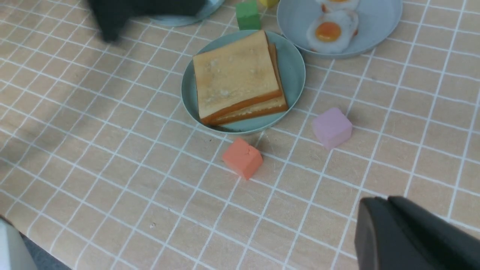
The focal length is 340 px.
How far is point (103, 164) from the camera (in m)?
0.50
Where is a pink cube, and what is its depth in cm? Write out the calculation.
Position in the image: (332, 125)
Edge pixels: (323, 113), (342, 143)
Span in pixels = √((342 - 323)² + (143 - 113)²) = 36 px
True span ≈ 4.5 cm
Distance = focal length · true span / span in pixels = 340 · 4.5 / 36 = 42.5 cm
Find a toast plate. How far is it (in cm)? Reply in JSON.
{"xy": [290, 59], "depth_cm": 51.0}
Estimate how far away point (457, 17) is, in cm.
49.5
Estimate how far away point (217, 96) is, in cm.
46.5
